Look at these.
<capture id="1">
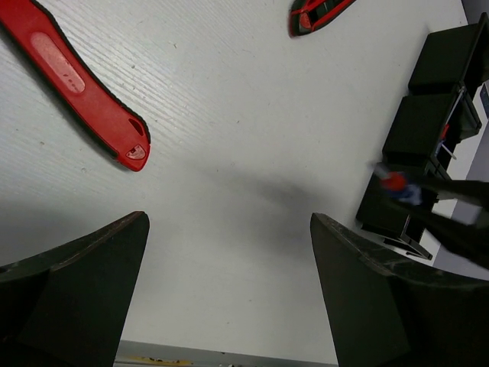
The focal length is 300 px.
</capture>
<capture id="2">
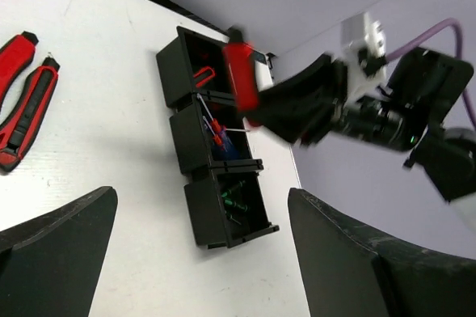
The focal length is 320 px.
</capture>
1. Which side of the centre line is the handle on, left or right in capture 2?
left
